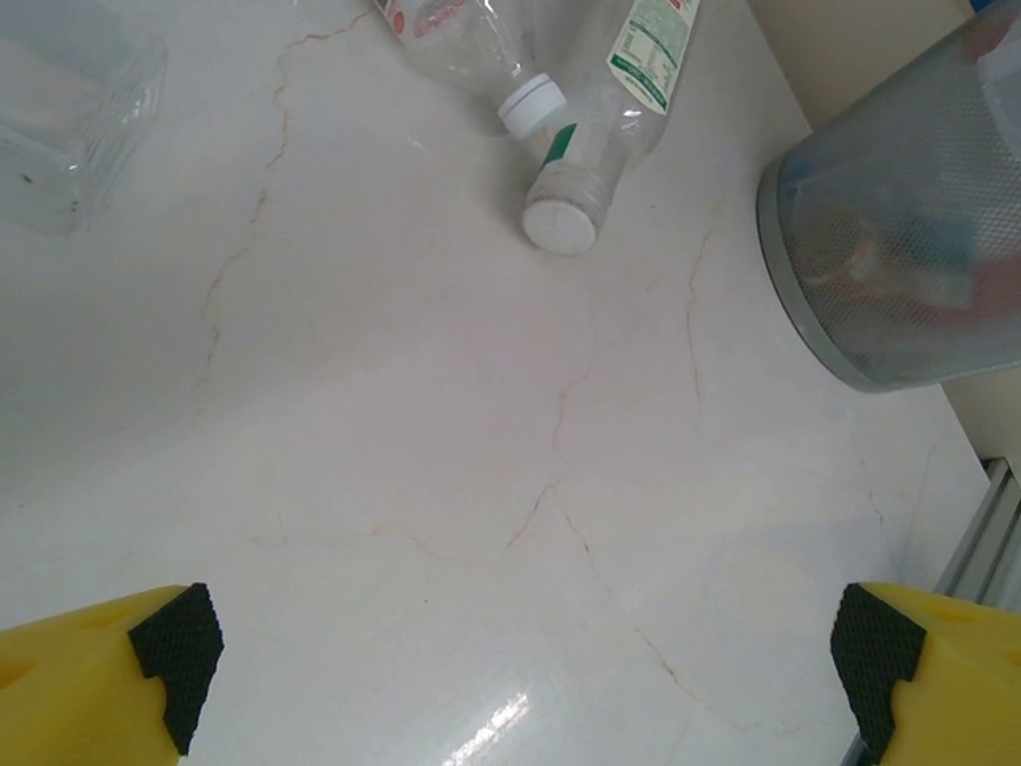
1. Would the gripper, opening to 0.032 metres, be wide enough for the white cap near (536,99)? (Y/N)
Y
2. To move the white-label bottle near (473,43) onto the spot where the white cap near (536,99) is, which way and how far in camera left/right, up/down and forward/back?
right by 0.031 metres, down by 0.025 metres, forward by 0.005 metres
